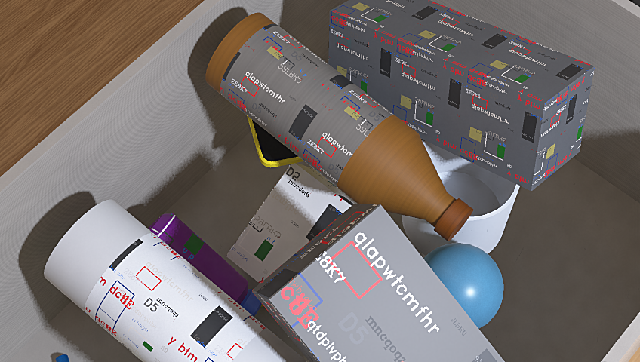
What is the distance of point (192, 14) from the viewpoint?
879mm

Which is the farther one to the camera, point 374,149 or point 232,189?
point 232,189

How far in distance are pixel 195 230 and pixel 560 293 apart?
32.4 centimetres

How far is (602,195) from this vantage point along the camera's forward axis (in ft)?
3.467

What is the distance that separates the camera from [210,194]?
1.051m

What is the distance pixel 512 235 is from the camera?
1035 millimetres

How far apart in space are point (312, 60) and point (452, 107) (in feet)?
0.359

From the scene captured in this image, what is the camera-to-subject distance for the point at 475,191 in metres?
0.975

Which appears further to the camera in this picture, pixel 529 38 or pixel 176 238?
pixel 529 38

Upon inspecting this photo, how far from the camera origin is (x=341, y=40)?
905mm

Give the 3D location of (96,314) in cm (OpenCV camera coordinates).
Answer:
(-16.0, 9.5, 83.5)

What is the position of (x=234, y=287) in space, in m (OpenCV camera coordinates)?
(-0.068, 0.085, 0.924)

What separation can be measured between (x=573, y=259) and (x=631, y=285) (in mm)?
54

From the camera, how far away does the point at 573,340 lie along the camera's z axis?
987mm

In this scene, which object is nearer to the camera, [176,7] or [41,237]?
[41,237]

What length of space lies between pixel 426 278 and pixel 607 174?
34.7 centimetres

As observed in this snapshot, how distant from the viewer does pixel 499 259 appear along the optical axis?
1.023 metres

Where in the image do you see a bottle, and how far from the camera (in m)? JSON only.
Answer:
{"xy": [331, 124], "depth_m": 0.843}
